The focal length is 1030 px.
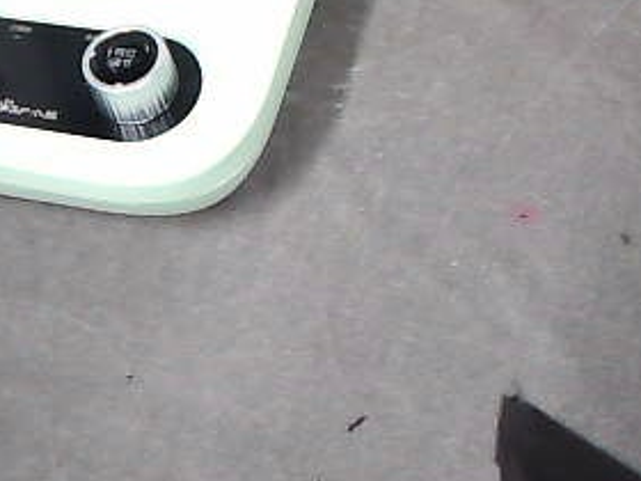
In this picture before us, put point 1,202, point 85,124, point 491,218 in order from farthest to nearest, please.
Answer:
point 1,202, point 491,218, point 85,124

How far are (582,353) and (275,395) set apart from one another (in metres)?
0.110

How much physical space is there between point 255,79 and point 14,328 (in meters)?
0.139

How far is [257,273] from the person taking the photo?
0.408m

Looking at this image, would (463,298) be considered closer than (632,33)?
Yes

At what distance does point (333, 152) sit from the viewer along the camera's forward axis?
43.2 centimetres

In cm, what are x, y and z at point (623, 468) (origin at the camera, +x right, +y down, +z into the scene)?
(2.9, 2.2, 10.6)

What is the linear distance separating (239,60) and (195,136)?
37 mm

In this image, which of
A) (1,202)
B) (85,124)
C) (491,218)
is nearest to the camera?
(85,124)

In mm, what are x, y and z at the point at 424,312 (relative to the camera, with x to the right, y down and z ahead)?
(39, 27, 393)

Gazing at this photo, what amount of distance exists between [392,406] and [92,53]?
0.556 feet

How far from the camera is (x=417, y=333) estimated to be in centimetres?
38.9

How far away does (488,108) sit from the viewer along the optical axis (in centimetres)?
43.5

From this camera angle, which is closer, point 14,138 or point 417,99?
point 14,138

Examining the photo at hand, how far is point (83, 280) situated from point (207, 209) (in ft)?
0.192

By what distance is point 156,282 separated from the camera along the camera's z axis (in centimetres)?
41.0

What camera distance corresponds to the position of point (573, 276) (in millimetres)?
395

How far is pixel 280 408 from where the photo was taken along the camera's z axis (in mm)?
380

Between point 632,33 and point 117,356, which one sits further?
point 632,33

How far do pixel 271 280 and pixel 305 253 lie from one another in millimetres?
18

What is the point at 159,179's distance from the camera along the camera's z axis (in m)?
0.372

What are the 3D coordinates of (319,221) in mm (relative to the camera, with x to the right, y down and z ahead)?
(-1, -8, 417)

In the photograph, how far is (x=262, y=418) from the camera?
0.379m
